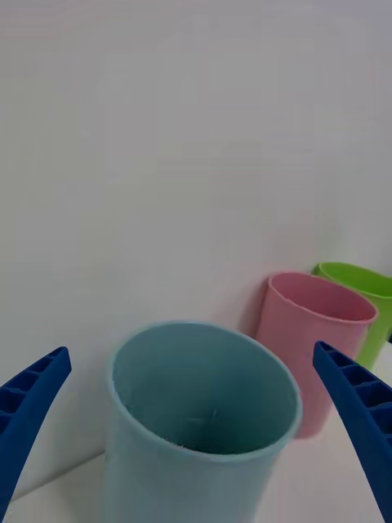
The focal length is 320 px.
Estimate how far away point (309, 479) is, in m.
0.447
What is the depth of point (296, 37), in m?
0.402
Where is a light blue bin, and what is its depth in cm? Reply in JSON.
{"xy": [197, 458], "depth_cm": 20.4}
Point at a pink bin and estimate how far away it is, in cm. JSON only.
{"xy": [314, 327], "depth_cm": 43.6}
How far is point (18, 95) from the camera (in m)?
0.236
